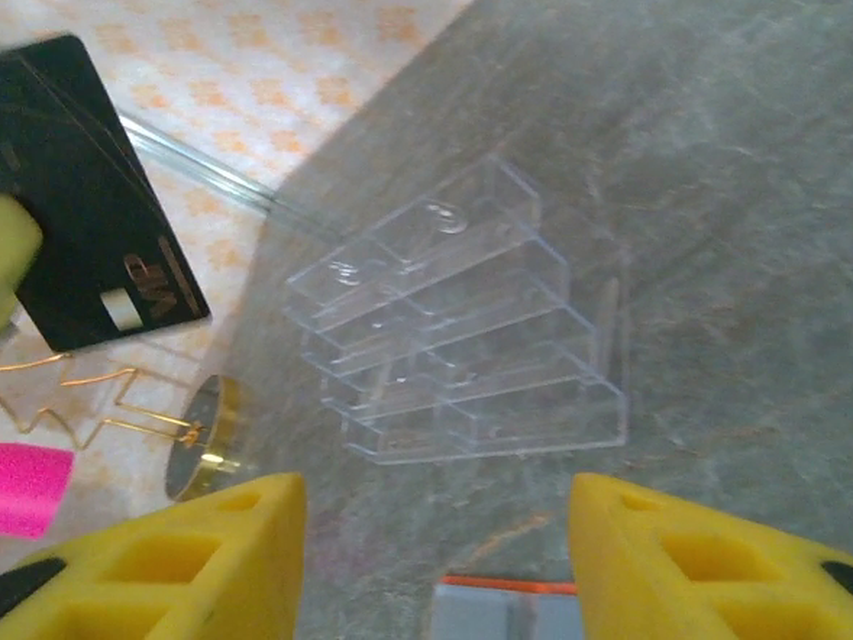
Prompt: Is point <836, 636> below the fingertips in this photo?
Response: yes

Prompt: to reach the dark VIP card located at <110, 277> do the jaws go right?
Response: no

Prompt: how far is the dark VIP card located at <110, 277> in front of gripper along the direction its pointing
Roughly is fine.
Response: roughly 8 cm

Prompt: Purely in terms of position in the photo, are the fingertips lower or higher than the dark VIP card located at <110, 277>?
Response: lower

